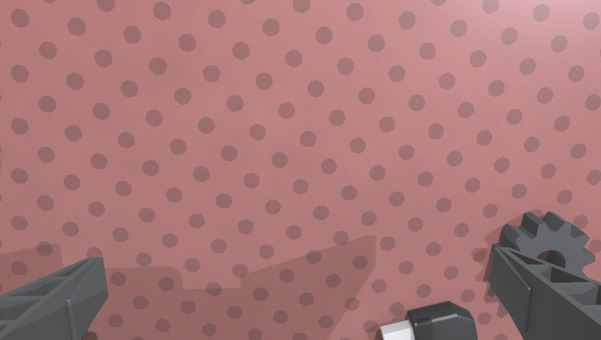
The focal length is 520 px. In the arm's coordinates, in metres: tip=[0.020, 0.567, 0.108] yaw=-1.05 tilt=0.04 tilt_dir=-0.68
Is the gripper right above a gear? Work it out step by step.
Gear: pixel (549, 238)
Going straight down, the gripper lands at: (293, 215)
Gap right in the picture ~ 0.085 m
Gap up in the picture ~ -0.007 m
Picture right, in the arm's axes = (cos(yaw), sin(yaw)) = (cos(-1.05), sin(-1.05)) = (0.498, -0.867)
Picture up, in the arm's axes = (-sin(yaw), cos(yaw)) = (0.867, 0.498)
Move = gap right * picture right + gap up * picture up = 0.085 * (0.498, -0.867) + (-0.007) * (0.867, 0.498) = (0.036, -0.077) m
Goal = tip + move = (0.020, 0.567) + (0.036, -0.077) = (0.056, 0.490) m
Distance to move = sqrt(0.036**2 + (-0.077)**2) = 0.085 m
Lined up (within 0.02 m)? 0.085 >= 0.02, so no
